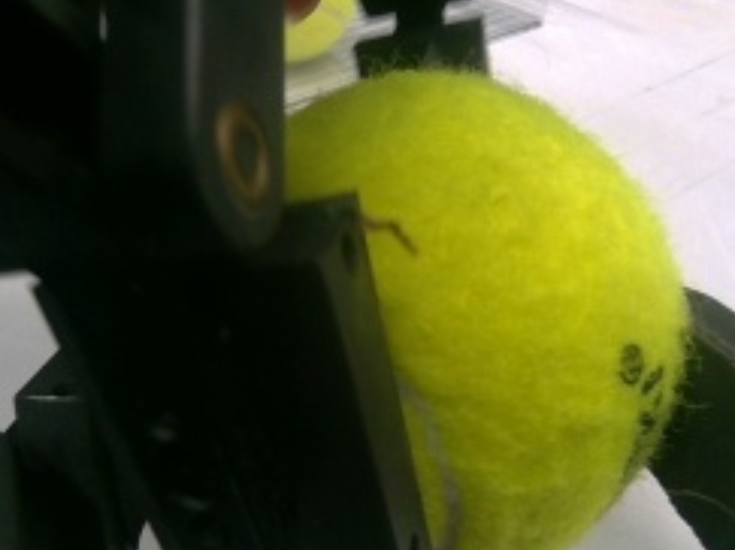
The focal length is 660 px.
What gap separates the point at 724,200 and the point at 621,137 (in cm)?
5.2

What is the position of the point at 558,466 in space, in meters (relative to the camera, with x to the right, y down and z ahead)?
(0.020, 0.020, 0.067)

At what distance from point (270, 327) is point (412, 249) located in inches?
0.61

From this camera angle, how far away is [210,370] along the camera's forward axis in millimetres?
61

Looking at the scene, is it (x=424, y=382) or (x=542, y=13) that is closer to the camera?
(x=424, y=382)

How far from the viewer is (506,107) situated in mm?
69

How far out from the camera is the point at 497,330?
2.48 inches

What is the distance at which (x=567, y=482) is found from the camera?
0.225 feet

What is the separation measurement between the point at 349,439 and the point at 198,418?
0.60 inches

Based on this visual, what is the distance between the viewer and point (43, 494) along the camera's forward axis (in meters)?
0.07

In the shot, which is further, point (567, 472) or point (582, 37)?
point (582, 37)

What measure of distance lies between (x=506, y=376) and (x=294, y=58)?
28.0 cm

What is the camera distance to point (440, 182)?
6.4 cm

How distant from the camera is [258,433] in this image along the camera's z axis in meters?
0.06

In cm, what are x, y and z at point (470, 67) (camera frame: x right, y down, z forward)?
(1.8, -3.7, 12.1)

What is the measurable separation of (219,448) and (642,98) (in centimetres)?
29.2

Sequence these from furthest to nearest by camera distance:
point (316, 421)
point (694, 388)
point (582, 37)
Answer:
point (582, 37)
point (694, 388)
point (316, 421)

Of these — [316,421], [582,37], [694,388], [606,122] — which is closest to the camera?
[316,421]

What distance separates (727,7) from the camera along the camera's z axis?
1.282ft

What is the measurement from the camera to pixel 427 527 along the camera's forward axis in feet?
0.22

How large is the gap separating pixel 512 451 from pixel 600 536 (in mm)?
95

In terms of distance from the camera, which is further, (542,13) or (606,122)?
(542,13)

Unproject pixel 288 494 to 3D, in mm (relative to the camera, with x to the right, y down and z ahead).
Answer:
(-8, 22, 65)
